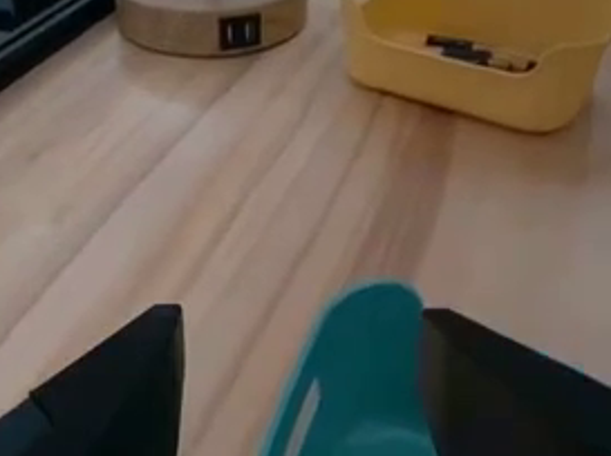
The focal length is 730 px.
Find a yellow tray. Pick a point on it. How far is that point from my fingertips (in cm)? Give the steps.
Where the fingertips would meet: at (298, 337), depth ≈ 11.0 cm
Yellow tray: at (486, 32), depth ≈ 47.1 cm
Forward = object depth − fingertip depth = 47.1 − 11.0 = 36.1 cm
Right of the fingertips ≈ 15.6 cm
Down from the fingertips ≈ -13.5 cm
Straight-line distance = √(forward² + right² + down²) = √(36.1² + 15.6² + (-13.5)²) = 41.6 cm
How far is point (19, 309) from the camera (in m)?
0.30
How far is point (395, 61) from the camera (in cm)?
42.0
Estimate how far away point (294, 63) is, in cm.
47.4
